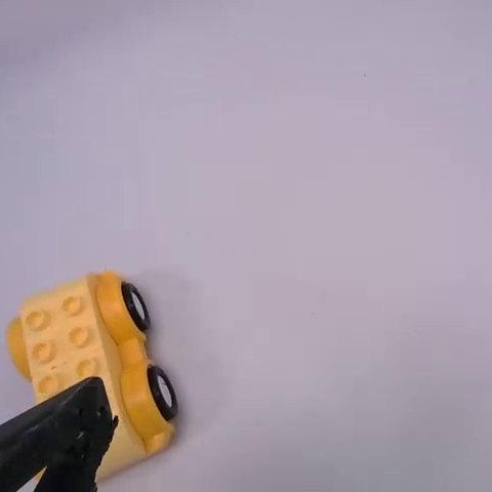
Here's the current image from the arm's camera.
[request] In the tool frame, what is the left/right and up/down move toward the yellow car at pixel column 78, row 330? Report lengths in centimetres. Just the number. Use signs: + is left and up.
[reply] [10.4, -3.9]
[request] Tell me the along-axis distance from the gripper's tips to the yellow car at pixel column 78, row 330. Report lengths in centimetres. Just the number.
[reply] 7.7
